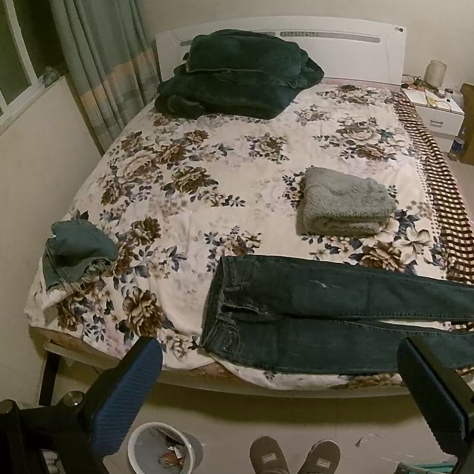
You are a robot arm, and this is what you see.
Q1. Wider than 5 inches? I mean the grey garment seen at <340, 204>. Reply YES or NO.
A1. YES

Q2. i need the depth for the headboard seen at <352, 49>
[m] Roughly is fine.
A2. around 1.53 metres

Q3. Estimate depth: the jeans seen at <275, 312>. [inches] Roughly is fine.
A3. around 30 inches

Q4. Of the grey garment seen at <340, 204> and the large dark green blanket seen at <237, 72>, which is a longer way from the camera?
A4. the large dark green blanket

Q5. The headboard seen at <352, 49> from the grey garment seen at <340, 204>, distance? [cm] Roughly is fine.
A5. around 146 centimetres

